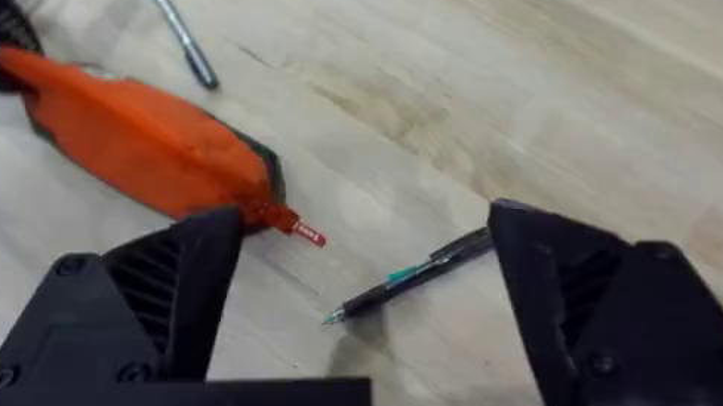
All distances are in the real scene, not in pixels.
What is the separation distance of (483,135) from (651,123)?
0.125 metres

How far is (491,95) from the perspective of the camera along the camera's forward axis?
0.426 m

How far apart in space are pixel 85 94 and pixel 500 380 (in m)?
0.342

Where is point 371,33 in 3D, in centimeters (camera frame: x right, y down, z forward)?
(0.8, -14.4, 45.4)

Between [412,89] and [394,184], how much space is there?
82mm

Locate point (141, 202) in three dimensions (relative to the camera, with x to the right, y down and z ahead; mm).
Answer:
(-164, -1, 404)

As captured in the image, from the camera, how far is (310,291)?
0.403 m

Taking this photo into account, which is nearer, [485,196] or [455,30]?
[485,196]

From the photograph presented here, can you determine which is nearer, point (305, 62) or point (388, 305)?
point (388, 305)

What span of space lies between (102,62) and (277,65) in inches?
6.30

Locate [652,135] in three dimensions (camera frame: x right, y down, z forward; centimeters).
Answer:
(21.8, -5.1, 40.4)

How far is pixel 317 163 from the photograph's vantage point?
1.407 ft

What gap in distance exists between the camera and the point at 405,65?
1.451ft

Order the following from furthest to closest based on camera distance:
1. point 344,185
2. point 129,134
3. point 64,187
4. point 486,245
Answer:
point 64,187 → point 344,185 → point 486,245 → point 129,134

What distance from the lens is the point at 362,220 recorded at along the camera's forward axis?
413 mm

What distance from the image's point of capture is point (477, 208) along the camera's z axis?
0.405 meters

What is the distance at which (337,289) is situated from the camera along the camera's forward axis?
1.315 feet

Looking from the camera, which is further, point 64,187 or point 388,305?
point 64,187

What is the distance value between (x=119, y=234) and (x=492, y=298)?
29.2cm

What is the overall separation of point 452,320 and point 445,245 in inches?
2.12

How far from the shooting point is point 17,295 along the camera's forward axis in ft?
1.402

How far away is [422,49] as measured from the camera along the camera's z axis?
44.4cm

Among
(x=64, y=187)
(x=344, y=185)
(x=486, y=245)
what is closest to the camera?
(x=486, y=245)
